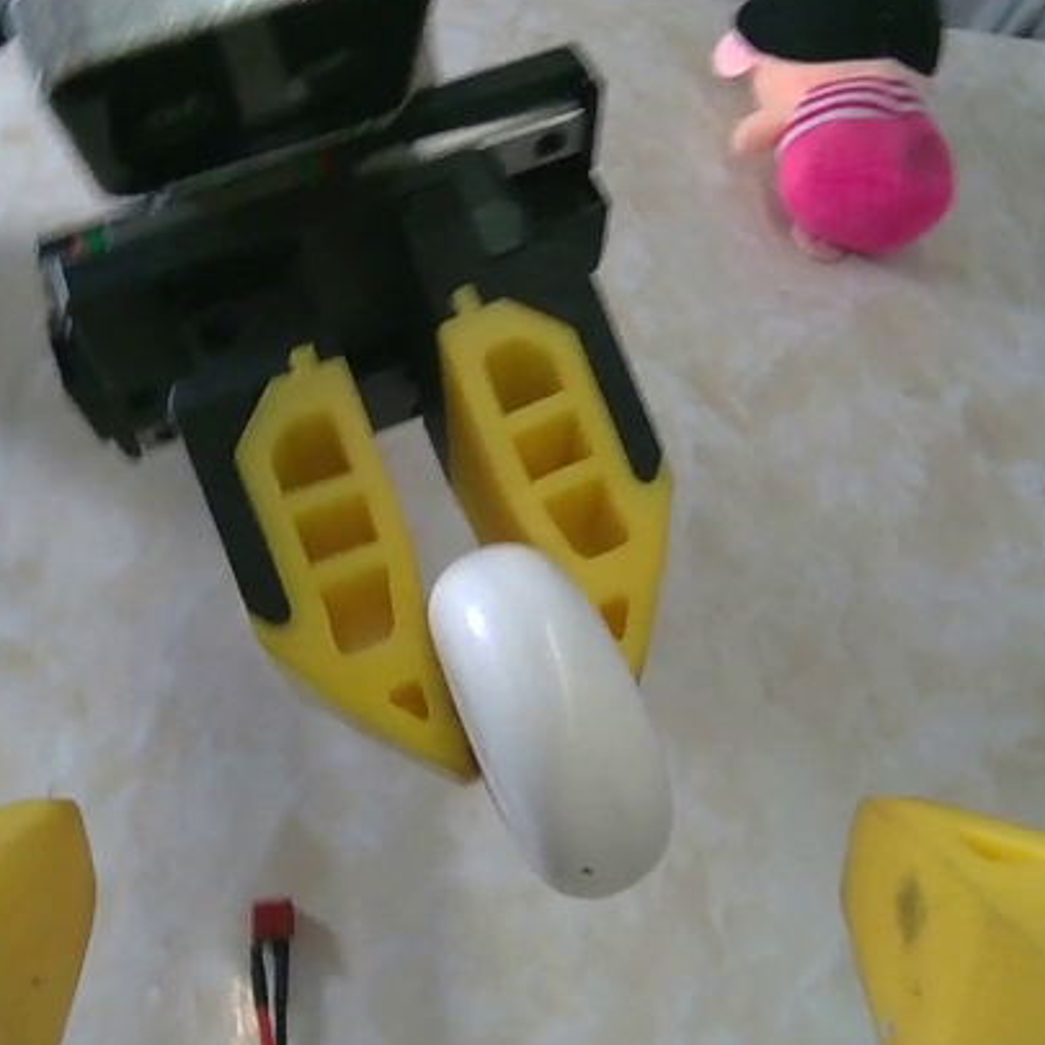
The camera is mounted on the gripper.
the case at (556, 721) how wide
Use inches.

0.9 inches

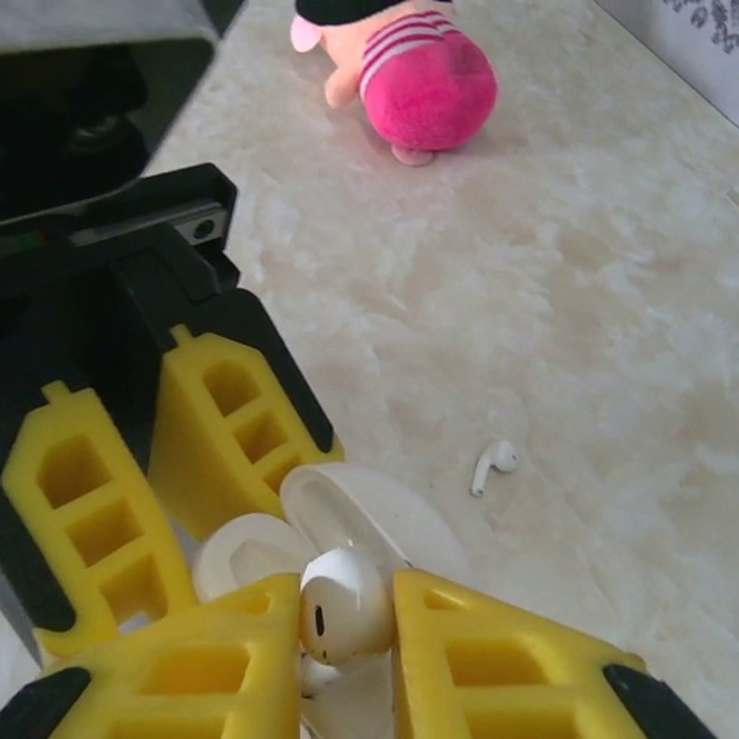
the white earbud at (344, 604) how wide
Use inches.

0.5 inches

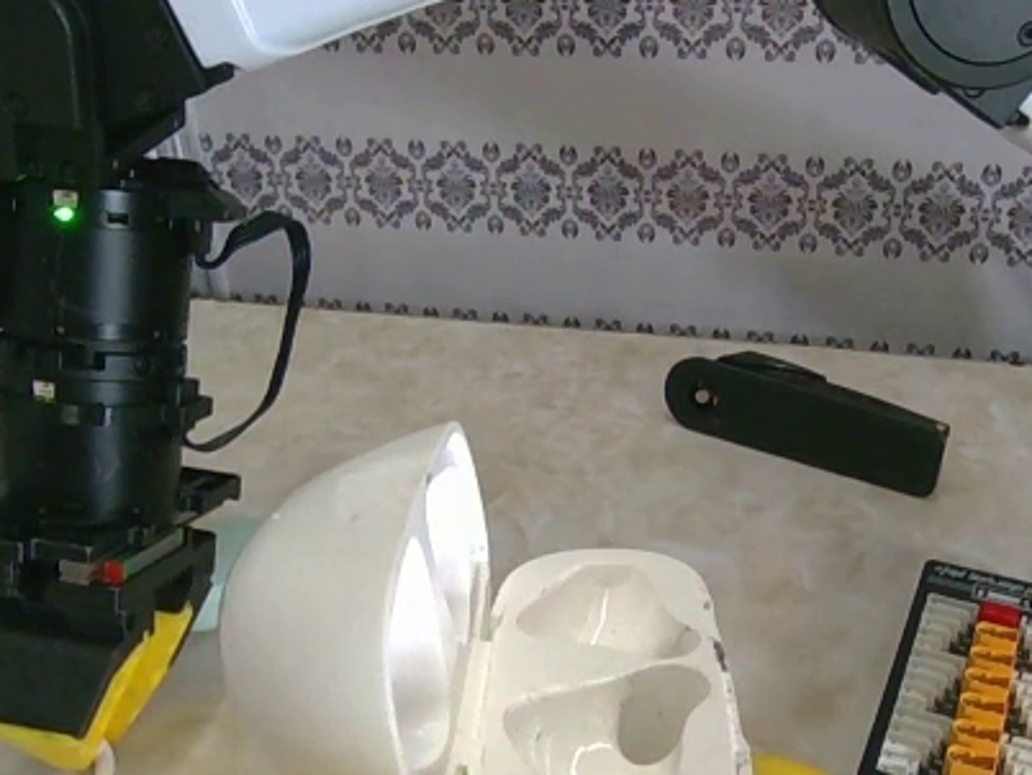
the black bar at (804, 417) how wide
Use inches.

1.9 inches

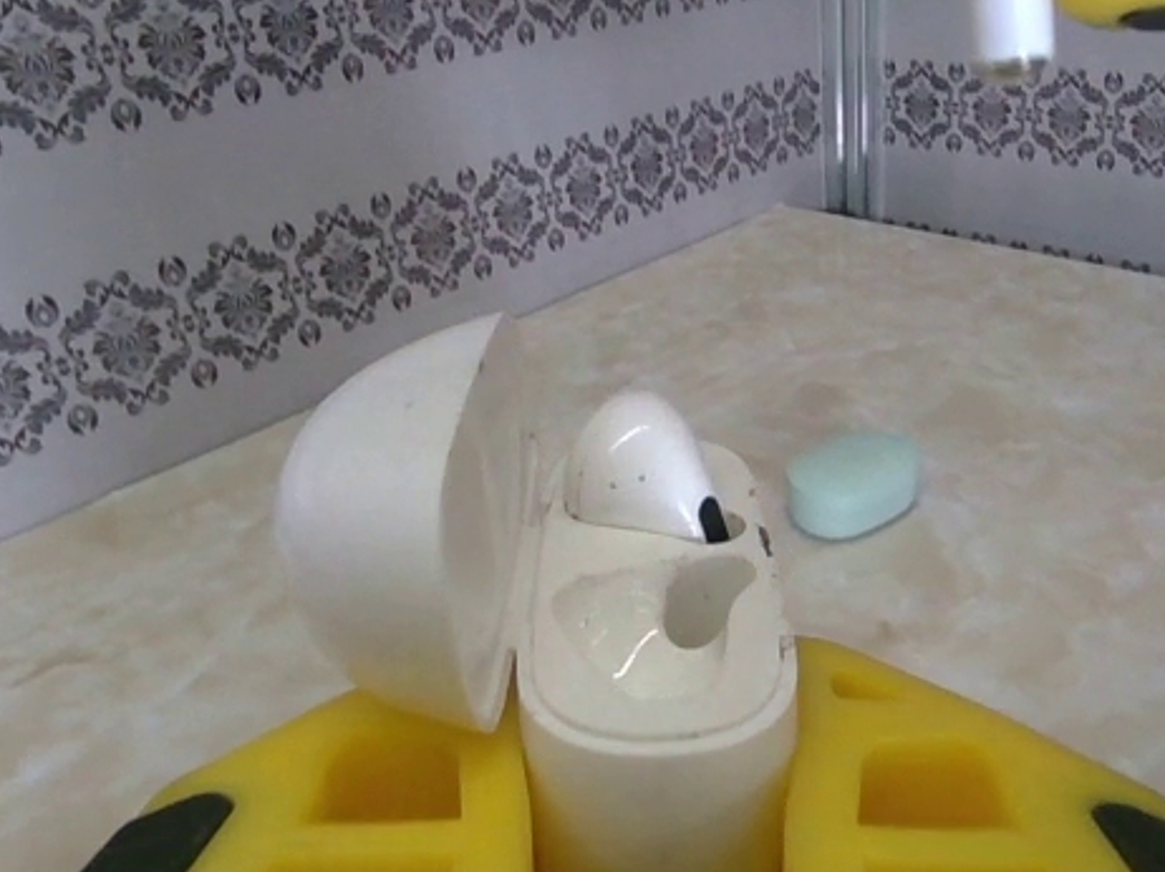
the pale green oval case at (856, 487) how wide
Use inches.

2.2 inches

